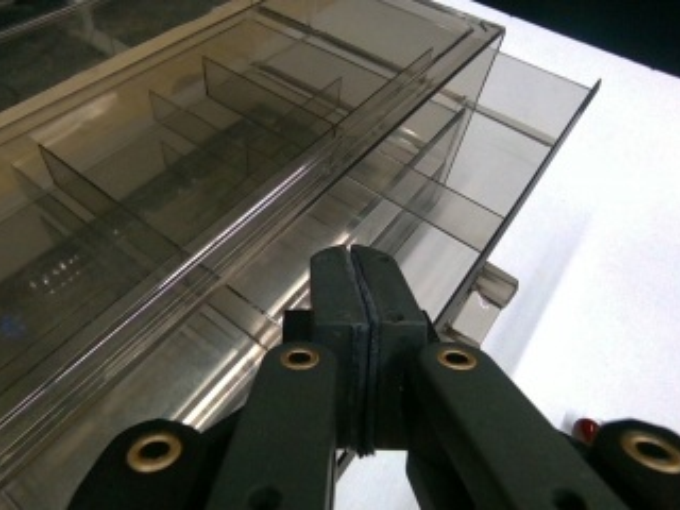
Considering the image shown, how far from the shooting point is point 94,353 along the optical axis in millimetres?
89

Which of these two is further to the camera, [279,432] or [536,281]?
[536,281]

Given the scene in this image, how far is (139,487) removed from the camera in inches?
1.92

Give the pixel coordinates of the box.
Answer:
[122,213]

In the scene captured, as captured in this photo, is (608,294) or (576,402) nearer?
(576,402)

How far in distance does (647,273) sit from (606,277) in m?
0.03

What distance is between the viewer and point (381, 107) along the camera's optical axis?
0.491 feet

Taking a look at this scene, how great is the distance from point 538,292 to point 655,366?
5.9 centimetres

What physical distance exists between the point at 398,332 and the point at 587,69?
0.39 m

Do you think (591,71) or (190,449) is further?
(591,71)

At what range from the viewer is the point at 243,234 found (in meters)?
0.11

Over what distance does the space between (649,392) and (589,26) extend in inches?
15.59

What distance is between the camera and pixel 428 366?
0.07 meters

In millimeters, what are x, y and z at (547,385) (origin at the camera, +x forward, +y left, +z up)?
(211, -92, -58)

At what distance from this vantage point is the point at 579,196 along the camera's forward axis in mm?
290

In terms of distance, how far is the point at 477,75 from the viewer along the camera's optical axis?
0.641 feet

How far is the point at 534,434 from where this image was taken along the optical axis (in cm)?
5.8

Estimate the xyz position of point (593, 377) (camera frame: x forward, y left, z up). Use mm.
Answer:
(216, -115, -55)
